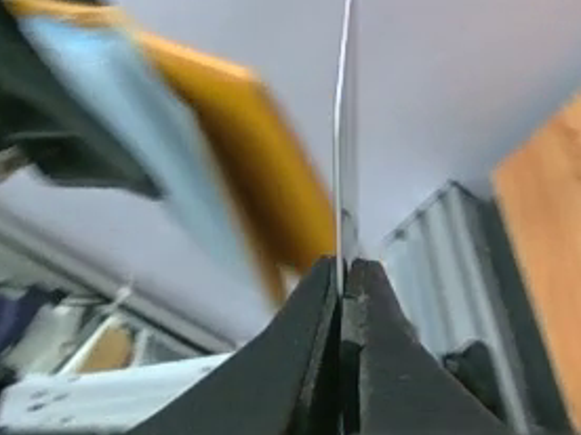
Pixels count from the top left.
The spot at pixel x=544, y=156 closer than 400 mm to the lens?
No
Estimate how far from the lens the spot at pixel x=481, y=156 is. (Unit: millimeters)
842
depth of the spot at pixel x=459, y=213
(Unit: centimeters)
82.2
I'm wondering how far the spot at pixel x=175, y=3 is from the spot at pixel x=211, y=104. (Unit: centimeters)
53.6
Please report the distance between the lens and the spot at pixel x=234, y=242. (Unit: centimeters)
28.1
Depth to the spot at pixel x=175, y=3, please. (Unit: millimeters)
758
